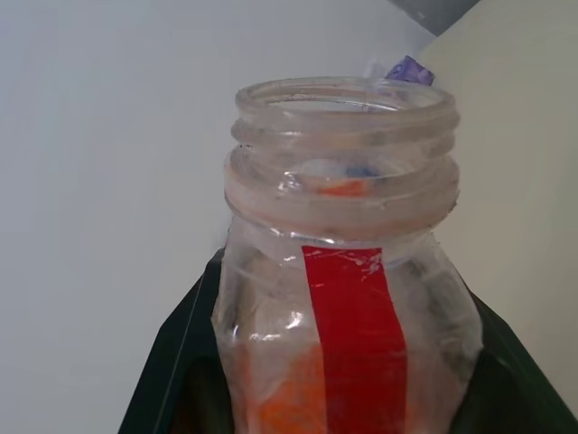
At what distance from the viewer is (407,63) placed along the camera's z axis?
0.545 meters

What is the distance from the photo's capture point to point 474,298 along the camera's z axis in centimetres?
7.5

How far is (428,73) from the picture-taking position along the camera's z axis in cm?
56.8

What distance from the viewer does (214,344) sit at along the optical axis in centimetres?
6.3

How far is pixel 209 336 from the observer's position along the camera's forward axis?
0.064 m
